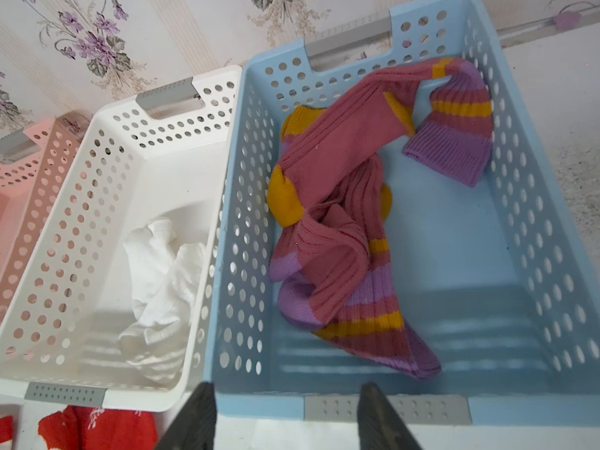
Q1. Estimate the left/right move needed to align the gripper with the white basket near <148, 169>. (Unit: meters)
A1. left: 0.186 meters

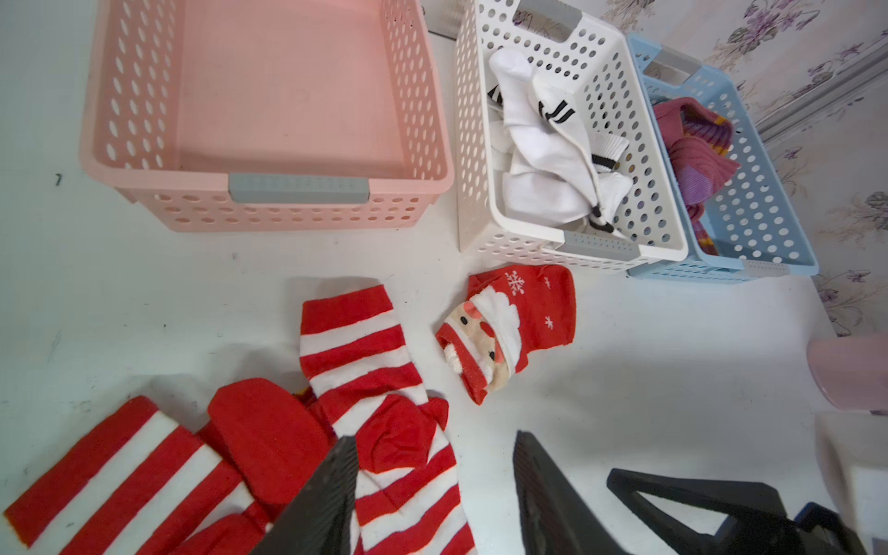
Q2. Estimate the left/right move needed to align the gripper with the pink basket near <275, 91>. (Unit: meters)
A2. left: 0.155 meters

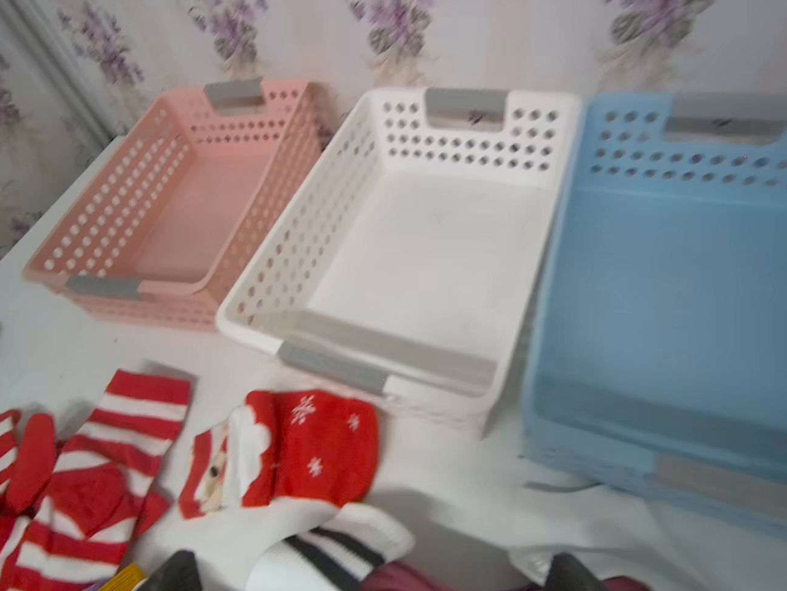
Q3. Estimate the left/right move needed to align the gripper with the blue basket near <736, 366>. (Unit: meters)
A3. right: 0.264 meters

